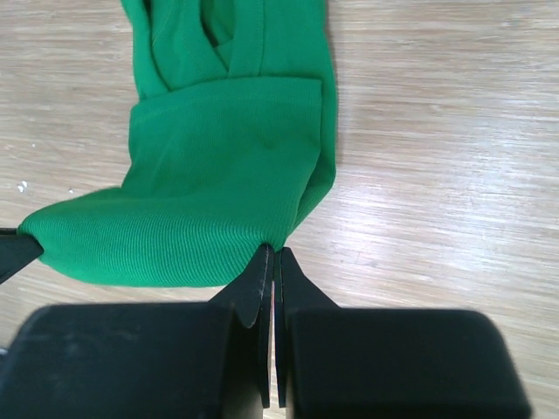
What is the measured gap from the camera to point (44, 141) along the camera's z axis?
34.3 cm

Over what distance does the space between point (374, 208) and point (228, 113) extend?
0.431 ft

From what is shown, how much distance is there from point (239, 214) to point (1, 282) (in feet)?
0.469

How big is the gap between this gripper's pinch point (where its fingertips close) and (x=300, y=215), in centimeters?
5.0

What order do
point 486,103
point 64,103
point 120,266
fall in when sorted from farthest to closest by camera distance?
point 64,103 → point 486,103 → point 120,266

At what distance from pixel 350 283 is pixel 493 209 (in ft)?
0.400

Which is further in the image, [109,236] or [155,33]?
[155,33]

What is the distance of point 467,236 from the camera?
0.815 ft

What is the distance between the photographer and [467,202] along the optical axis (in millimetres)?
241

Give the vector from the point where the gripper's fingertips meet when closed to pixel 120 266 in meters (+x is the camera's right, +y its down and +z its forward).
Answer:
(-0.076, 0.010, 0.018)

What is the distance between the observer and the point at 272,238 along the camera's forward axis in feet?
0.472

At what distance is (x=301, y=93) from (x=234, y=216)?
12.5cm

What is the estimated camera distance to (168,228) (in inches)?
6.37

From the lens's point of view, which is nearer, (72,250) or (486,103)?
(72,250)

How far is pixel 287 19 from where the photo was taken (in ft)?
0.761

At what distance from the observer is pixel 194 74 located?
0.263 metres

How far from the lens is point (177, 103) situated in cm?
26.6

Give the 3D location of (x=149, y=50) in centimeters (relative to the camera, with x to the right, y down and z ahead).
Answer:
(-10.3, -12.5, 26.8)

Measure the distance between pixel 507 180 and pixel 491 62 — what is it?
7.7 cm

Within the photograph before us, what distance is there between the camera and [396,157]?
0.245 metres

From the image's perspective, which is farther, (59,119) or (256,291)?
(59,119)

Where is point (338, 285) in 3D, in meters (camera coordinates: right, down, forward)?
(0.050, 0.066, 0.295)

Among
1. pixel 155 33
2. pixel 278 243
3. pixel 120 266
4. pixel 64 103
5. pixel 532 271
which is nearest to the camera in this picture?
pixel 278 243

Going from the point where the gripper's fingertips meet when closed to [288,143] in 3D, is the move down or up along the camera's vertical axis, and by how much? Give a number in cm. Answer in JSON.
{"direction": "up", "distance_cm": 6.4}

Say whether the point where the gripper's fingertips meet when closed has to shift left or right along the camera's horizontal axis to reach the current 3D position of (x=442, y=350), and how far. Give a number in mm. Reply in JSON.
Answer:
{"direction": "right", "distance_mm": 18}

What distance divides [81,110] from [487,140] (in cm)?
33.9

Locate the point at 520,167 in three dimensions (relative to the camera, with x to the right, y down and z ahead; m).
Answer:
(0.158, -0.028, 0.224)
